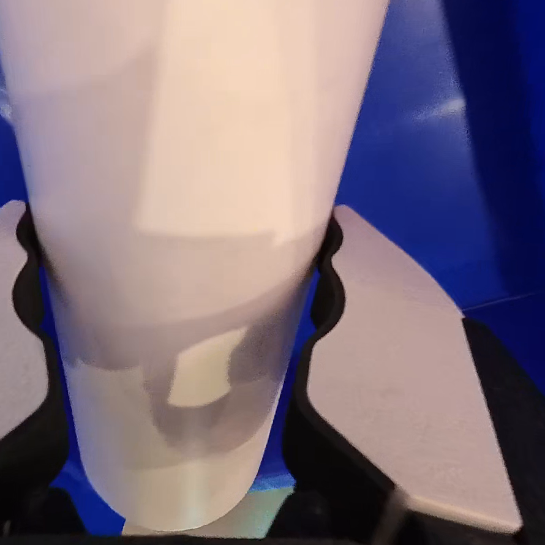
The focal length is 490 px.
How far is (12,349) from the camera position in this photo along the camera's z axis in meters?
0.07

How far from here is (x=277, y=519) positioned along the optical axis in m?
0.06

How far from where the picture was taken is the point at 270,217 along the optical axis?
91mm

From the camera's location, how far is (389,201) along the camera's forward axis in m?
0.17

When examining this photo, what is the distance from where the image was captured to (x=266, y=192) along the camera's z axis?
8.6cm

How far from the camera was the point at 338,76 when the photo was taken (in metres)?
0.08

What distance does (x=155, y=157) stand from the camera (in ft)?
0.25

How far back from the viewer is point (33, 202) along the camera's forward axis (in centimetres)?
9.3

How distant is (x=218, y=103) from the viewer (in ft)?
0.23
